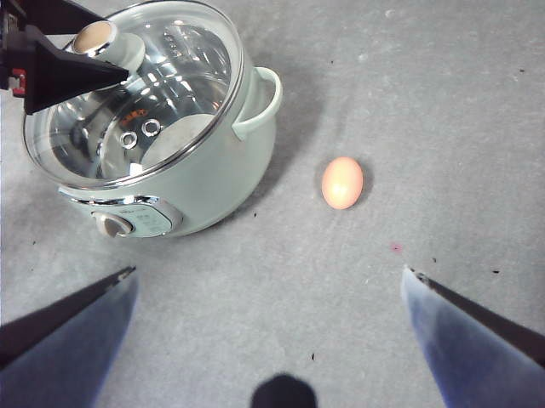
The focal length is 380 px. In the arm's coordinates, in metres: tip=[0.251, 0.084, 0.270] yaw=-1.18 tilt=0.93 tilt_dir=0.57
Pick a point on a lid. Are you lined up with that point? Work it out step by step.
Lid: pixel (106, 138)
Going straight down, the gripper lands at: (339, 371)
Error right in the image ≈ -0.242 m
Error up in the image ≈ 0.244 m
Image right, in the arm's axes = (cos(yaw), sin(yaw)) = (cos(-1.18), sin(-1.18)) = (0.381, -0.925)
Image up, in the arm's axes = (-sin(yaw), cos(yaw)) = (0.925, 0.381)
Move = error right · image right + error up · image up = -0.242 · (0.381, -0.925) + 0.244 · (0.925, 0.381) = (0.133, 0.317) m
Target = tip + move = (0.251, 0.084) + (0.133, 0.317) = (0.384, 0.401) m
Length of the move = √(0.133² + 0.317²) = 0.344 m
Lined up (within 0.02 m)? 0.344 ≥ 0.02, so no
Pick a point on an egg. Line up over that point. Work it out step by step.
Egg: pixel (343, 174)
Going straight down, the gripper lands at: (339, 371)
Error right in the image ≈ 0.021 m
Error up in the image ≈ 0.180 m
Image right, in the arm's axes = (cos(yaw), sin(yaw)) = (cos(-1.18), sin(-1.18)) = (0.381, -0.925)
Image up, in the arm's axes = (-sin(yaw), cos(yaw)) = (0.925, 0.381)
Move = error right · image right + error up · image up = 0.021 · (0.381, -0.925) + 0.180 · (0.925, 0.381) = (0.175, 0.049) m
Target = tip + move = (0.251, 0.084) + (0.175, 0.049) = (0.426, 0.133) m
Length of the move = √(0.175² + 0.049²) = 0.182 m
Already lined up (within 0.02 m)? 0.182 ≥ 0.02, so no
